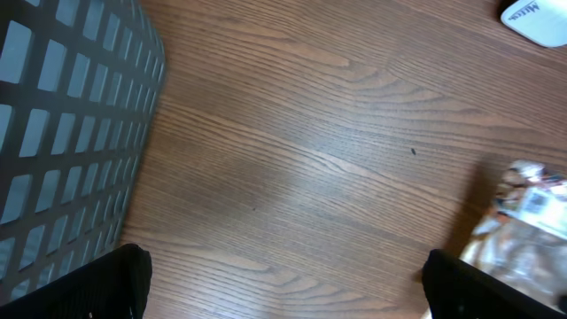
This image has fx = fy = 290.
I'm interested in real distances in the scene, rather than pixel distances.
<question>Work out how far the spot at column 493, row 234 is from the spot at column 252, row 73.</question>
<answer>35.3 cm</answer>
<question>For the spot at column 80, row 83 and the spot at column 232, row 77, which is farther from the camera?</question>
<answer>the spot at column 232, row 77</answer>
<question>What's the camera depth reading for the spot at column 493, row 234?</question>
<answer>34.3 cm</answer>
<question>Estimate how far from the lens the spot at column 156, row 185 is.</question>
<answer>36.7 cm</answer>
